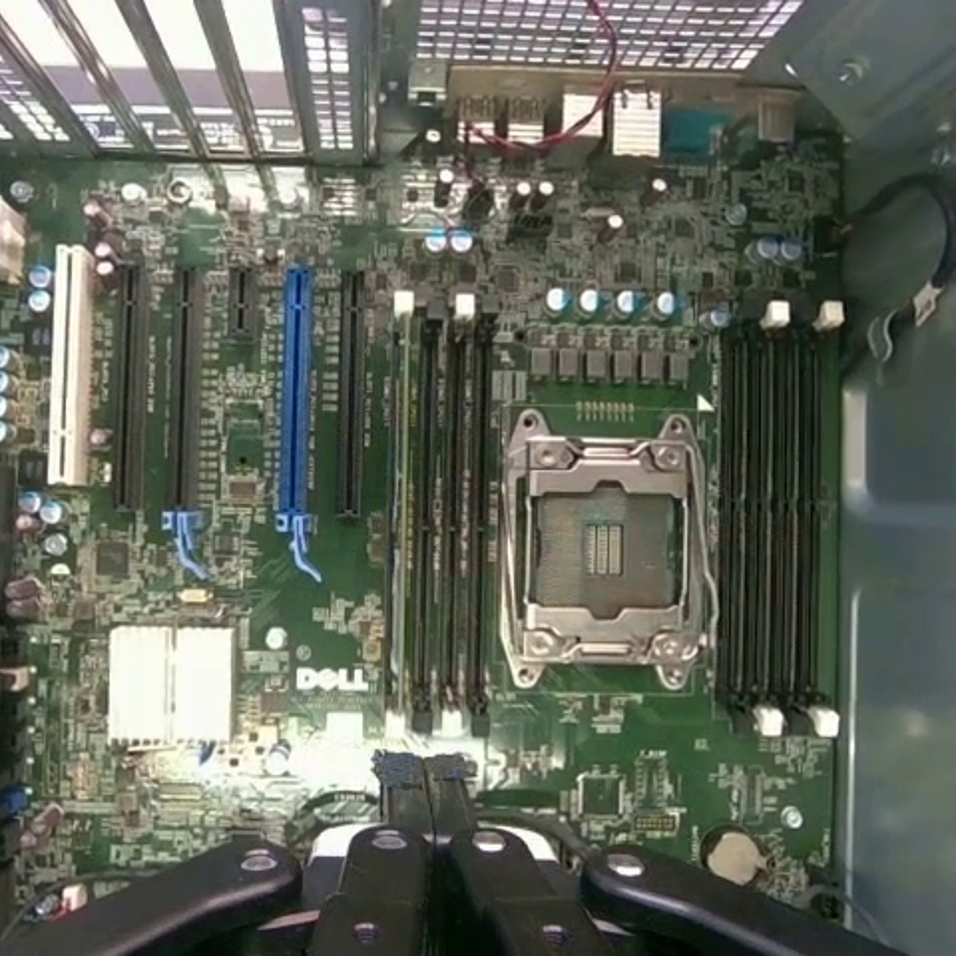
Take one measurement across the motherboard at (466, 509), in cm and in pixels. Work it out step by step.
True span ≈ 30.8 cm
Edge pixels: (21, 504), (836, 514)
Apparent span = √((836 − 21)² + (514 − 504)²) = 815 px
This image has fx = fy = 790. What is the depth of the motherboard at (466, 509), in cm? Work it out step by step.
Distance = focal length × true span ÷ apparent span = 790 × 30.8 ÷ 815 = 29.9 cm
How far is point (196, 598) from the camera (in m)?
0.294
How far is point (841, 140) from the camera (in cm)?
30.6
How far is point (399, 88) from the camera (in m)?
0.280
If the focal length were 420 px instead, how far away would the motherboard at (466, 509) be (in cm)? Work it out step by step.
Distance = focal length × true span ÷ apparent span = 420 × 30.8 ÷ 815 = 15.9 cm
